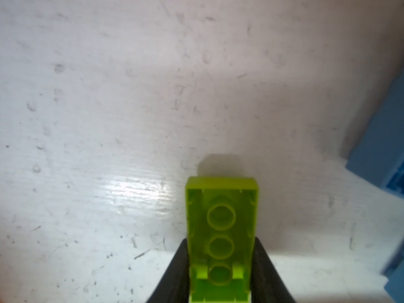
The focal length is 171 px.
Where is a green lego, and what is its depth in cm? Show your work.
Location: (221, 210)
Opposite edges: (187, 239), (254, 239)
Apparent span = 254 - 187 = 67 px
Actual span ~ 3.1 cm
Distance from the camera = focal length * actual span / apparent span = 171 * 3.1 / 67 = 7.9 cm
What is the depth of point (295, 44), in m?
0.070
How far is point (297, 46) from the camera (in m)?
0.071
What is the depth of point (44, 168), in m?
0.083
